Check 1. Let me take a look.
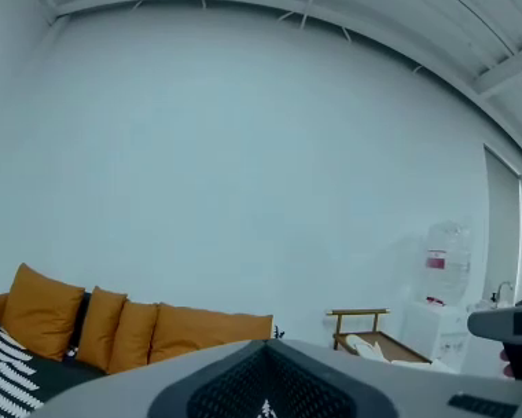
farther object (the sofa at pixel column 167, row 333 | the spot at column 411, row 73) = The spot at column 411, row 73
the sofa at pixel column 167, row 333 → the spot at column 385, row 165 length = 150 cm
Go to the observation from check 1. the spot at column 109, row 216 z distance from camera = 93 cm
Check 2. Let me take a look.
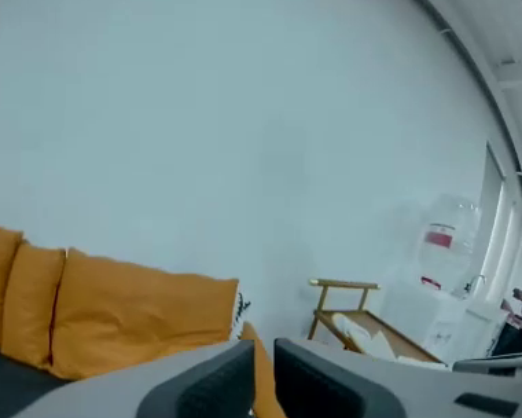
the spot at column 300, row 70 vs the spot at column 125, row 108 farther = The spot at column 300, row 70
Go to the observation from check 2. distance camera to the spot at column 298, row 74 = 74 cm
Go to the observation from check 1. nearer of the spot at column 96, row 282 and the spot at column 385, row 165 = The spot at column 96, row 282
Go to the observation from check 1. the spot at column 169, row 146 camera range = 105 cm
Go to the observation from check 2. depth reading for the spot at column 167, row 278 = 52 cm
